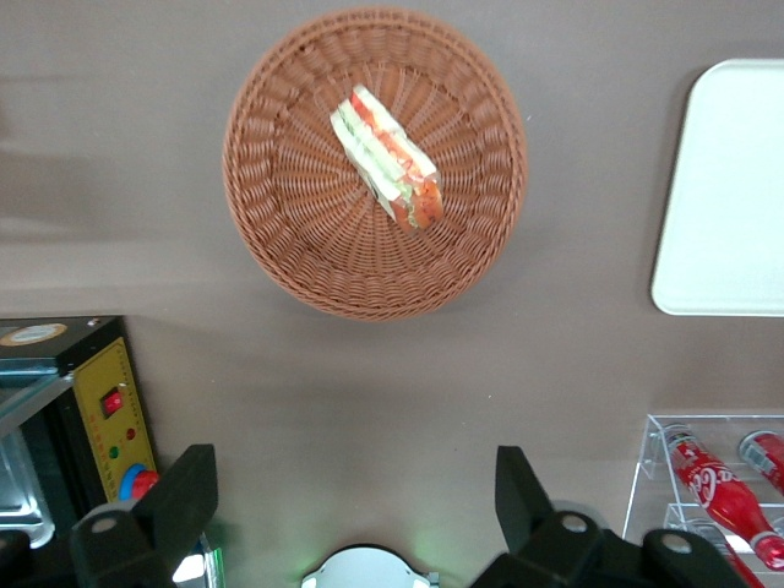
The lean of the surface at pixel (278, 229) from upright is 31 degrees.
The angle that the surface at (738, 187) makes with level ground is 0 degrees.
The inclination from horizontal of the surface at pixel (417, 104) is 0 degrees.
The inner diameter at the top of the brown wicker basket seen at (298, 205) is 27.5 cm.
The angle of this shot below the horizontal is 72 degrees.
